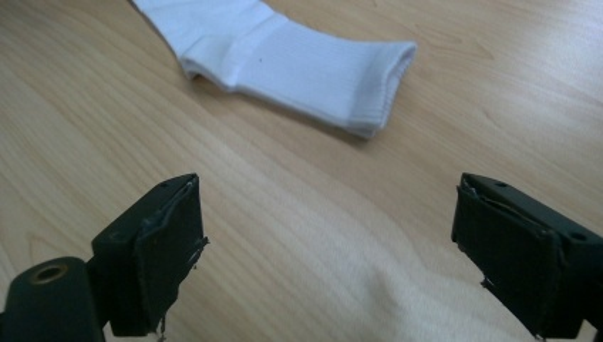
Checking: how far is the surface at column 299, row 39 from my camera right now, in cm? 22.1 cm
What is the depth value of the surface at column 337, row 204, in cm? 17.2 cm
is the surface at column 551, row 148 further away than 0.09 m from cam Yes
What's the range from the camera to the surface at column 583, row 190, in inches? 6.7 in
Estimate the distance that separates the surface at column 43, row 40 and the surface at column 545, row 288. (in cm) 34.8 cm
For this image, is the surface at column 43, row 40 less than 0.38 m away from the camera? Yes
